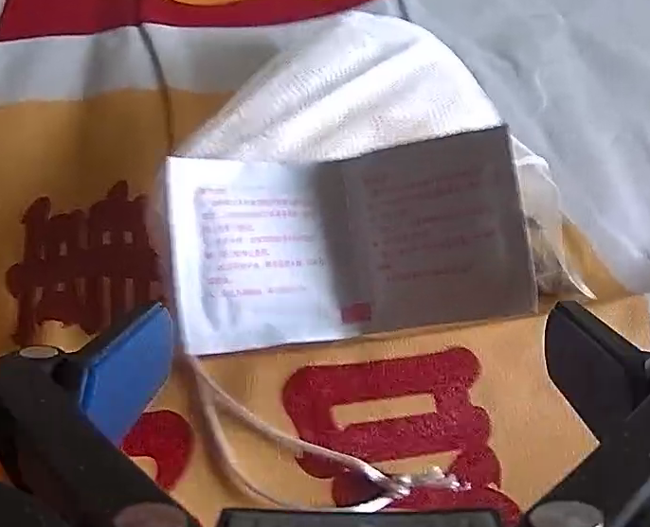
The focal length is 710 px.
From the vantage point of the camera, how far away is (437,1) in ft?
0.964

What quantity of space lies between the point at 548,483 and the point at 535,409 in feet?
0.070

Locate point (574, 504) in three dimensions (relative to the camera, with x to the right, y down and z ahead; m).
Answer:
(0.024, 0.024, 0.064)

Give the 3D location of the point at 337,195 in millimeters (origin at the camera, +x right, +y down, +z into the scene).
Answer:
(3, -18, 188)

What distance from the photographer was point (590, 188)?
0.235 metres

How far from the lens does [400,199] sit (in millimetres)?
181

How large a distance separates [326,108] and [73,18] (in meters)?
0.135

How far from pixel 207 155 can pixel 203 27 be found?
0.099m

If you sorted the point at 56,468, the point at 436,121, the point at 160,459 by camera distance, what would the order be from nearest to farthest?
the point at 56,468 → the point at 160,459 → the point at 436,121

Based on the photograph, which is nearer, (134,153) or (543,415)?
(543,415)

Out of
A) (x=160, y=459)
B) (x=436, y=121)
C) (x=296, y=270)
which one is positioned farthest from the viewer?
(x=436, y=121)

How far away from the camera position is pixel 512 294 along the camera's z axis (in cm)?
17.6

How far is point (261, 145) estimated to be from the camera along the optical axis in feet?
0.640

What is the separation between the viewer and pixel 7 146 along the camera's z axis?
8.87 inches

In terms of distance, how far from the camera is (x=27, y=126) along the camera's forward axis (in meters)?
0.231

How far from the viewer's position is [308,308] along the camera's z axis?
18.7cm

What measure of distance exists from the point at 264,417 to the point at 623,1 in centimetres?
26.9

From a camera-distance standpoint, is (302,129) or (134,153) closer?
(302,129)

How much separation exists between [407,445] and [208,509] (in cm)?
5.2

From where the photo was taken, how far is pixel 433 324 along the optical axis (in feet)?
0.607

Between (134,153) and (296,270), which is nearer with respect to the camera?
(296,270)

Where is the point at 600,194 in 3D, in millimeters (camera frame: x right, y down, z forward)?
(95, -22, 234)

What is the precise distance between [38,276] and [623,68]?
244mm
